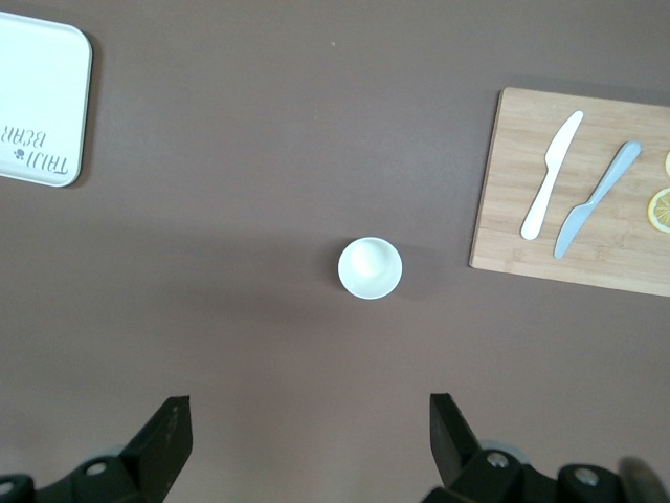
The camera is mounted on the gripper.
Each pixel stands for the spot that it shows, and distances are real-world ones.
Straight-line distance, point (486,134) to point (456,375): 0.337 m.
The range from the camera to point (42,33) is 0.555 m.
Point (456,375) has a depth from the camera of 0.579 m.
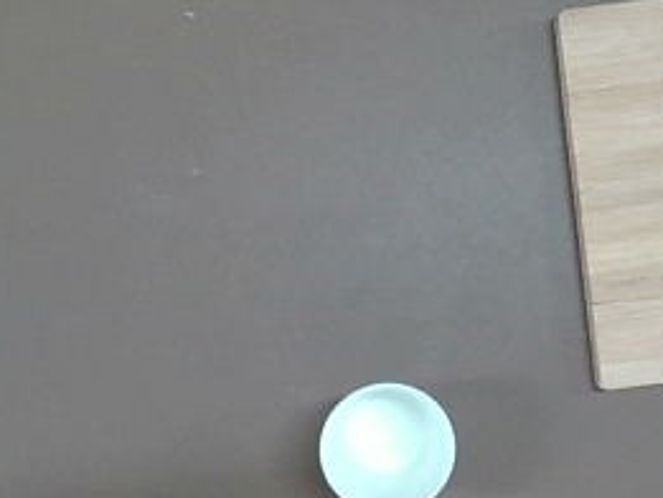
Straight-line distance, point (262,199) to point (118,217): 0.093 m.
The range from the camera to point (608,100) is 0.620 m.
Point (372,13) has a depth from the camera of 0.645 m.
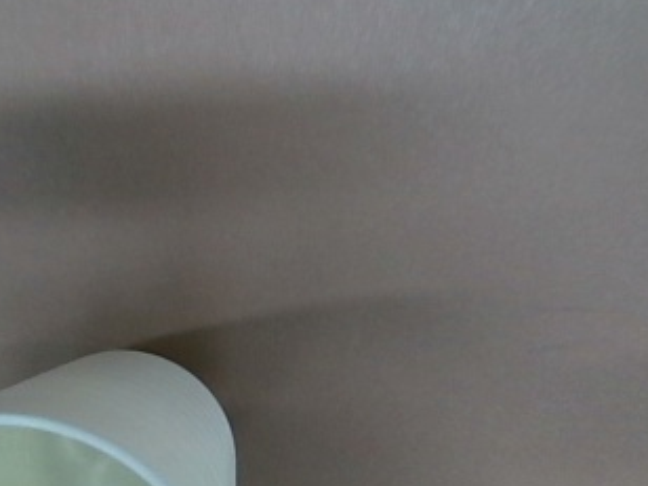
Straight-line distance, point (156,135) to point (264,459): 0.091 m.
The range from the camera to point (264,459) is 0.219 m.
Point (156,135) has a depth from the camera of 0.199 m.
